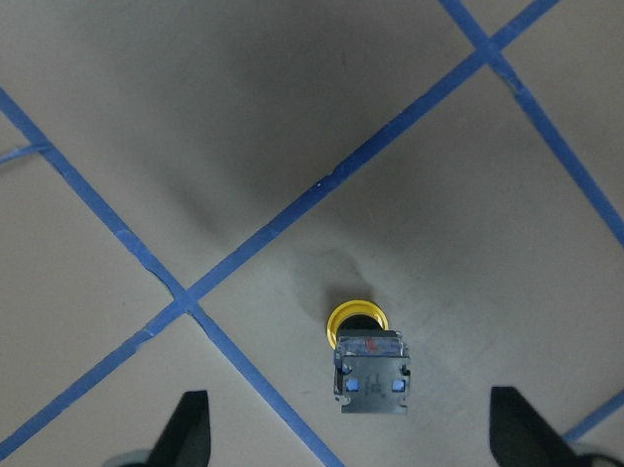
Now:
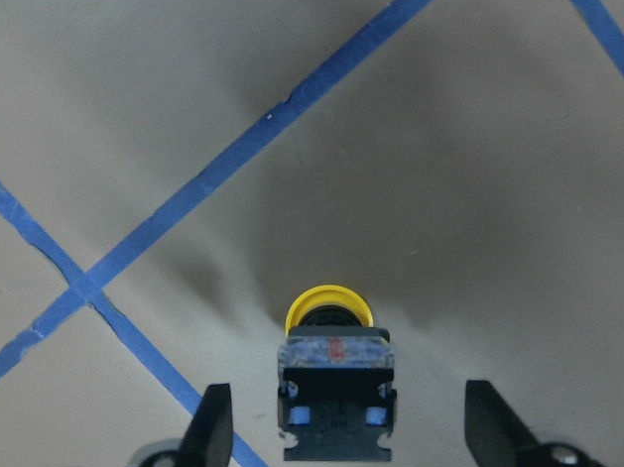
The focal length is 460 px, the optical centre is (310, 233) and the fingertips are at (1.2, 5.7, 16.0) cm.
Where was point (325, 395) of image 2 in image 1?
[367, 372]
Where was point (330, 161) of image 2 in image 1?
[360, 215]
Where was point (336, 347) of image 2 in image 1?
[371, 343]
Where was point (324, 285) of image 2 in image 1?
[355, 300]
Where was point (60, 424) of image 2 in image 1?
[162, 397]
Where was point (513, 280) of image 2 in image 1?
[483, 298]
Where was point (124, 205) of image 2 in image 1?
[215, 244]
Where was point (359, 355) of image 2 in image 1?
[387, 348]
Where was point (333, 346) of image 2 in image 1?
[369, 343]
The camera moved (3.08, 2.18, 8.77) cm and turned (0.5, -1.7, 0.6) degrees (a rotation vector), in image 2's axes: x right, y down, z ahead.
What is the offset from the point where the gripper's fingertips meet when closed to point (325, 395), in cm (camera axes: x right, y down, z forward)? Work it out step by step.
Match in image 1: (367, 372)
Lens distortion: small
Without the rotation = (367, 372) rotated by (-0.5, 1.7, -0.6) degrees = (383, 376)
Shift in x = 383 - 325 = 58 px
Pixels from centre = 383 - 310 = 73 px
Depth = (focal length · move right - pixels from centre · move ahead) / shift = (460 · 3.08 - 73 · 8.77) / 58 = (1416.8 - 640.21) / 58 = 776.59 / 58 = 13.4 cm
Right of the camera = (x - centre x) · depth / focal length = (325 - 310) · 13.4 / 460 = 0.4 cm
Down from the camera = (y - centre y) · depth / focal length = (395 - 233) · 13.4 / 460 = 4.7 cm
Offset = (right, down, depth) - fingertips = (0.4, 4.7, 13.4) - (1.2, 5.7, 16.0) = (-0.8, -1.0, -2.6) cm
Between the fingers? maybe
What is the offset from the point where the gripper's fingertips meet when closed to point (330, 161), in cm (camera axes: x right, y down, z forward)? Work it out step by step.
Match in image 1: (360, 215)
Lens distortion: small
Without the rotation = (360, 215) rotated by (-0.5, 1.7, -0.6) degrees = (374, 218)
Shift in y = 218 - 161 = 57 px
Pixels from centre = 218 - 233 = -15 px
Depth = (focal length · move down - pixels from centre · move ahead) / shift = (460 · 2.18 - (-15) · 8.77) / 57 = (1002.8 - (-131.55)) / 57 = 1134.35 / 57 = 19.9 cm
Right of the camera = (x - centre x) · depth / focal length = (330 - 310) · 19.9 / 460 = 0.9 cm
Down from the camera = (y - centre y) · depth / focal length = (161 - 233) · 19.9 / 460 = -3.1 cm
Offset = (right, down, depth) - fingertips = (0.9, -3.1, 19.9) - (1.2, 5.7, 16.0) = (-0.3, -8.8, 3.9) cm
Between the fingers? no
